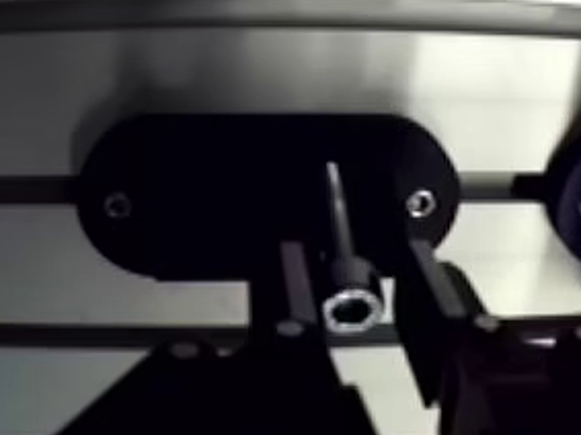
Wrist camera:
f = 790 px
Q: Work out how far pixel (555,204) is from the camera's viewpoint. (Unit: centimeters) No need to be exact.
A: Estimated at 22 centimeters.
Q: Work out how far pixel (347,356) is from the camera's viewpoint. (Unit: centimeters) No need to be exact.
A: Estimated at 25 centimeters.
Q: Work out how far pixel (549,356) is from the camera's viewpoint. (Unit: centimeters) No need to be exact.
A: Estimated at 13 centimeters.
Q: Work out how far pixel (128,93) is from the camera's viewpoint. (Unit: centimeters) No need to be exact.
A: Estimated at 20 centimeters.
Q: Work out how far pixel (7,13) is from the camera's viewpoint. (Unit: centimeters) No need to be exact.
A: Estimated at 20 centimeters.
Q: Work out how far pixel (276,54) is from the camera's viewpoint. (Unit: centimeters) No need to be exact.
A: Estimated at 20 centimeters.
